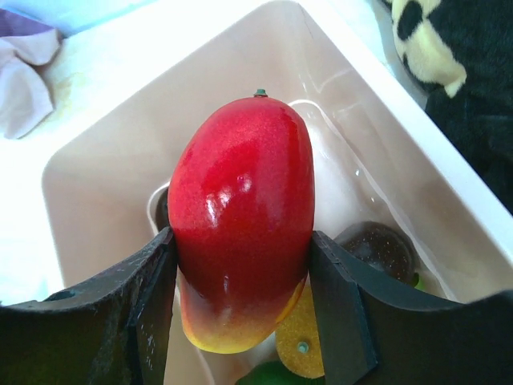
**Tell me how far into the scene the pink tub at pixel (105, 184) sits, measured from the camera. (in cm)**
24.2 cm

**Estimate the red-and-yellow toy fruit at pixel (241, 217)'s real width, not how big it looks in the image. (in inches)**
2.4 in

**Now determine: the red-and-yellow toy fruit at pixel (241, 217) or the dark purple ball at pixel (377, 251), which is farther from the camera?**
the dark purple ball

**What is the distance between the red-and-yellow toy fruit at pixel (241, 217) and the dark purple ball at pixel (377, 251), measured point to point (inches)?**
5.2 in

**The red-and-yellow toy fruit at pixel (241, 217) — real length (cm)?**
11.0 cm

